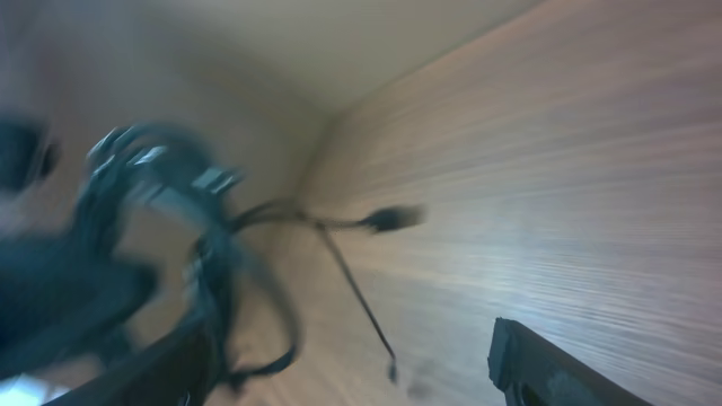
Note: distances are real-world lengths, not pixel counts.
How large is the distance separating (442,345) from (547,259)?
12.1 centimetres

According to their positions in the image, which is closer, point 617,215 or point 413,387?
point 617,215

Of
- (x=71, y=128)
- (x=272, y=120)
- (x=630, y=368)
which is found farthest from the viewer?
(x=272, y=120)

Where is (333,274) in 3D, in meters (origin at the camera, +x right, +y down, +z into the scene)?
(-0.037, 0.111, 0.560)

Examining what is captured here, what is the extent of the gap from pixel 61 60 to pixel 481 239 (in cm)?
83.6

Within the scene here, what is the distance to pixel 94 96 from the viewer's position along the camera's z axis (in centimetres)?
72.5

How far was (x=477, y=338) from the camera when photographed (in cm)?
30.9

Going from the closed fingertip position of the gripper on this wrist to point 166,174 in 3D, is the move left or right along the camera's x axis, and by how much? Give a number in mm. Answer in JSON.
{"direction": "left", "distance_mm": 67}

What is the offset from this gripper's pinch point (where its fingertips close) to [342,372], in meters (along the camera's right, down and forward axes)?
(-0.018, 0.167, 0.336)

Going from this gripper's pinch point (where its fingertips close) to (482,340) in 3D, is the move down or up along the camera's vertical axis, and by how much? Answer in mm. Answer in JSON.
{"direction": "down", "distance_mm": 81}

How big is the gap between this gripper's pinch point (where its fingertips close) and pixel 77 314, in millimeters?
120

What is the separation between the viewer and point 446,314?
0.35 metres

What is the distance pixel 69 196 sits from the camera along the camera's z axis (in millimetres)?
695

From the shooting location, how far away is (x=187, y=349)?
7.9 cm

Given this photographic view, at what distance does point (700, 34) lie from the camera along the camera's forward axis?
0.918ft

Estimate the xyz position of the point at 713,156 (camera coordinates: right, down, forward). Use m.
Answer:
(0.230, -0.030, 0.235)

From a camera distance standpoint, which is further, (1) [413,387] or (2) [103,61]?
(2) [103,61]

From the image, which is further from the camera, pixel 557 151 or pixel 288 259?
pixel 288 259

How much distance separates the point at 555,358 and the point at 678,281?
21.6 centimetres

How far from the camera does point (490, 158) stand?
40.3 centimetres

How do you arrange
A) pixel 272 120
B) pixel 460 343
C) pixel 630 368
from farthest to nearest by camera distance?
pixel 272 120, pixel 460 343, pixel 630 368

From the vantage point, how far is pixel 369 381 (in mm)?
387

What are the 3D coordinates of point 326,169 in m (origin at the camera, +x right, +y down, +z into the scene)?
(-0.068, -0.071, 0.805)

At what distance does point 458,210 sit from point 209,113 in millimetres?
651

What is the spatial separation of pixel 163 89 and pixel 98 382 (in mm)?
861

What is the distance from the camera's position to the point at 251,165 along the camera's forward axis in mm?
861

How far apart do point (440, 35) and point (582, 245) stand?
17.29 inches
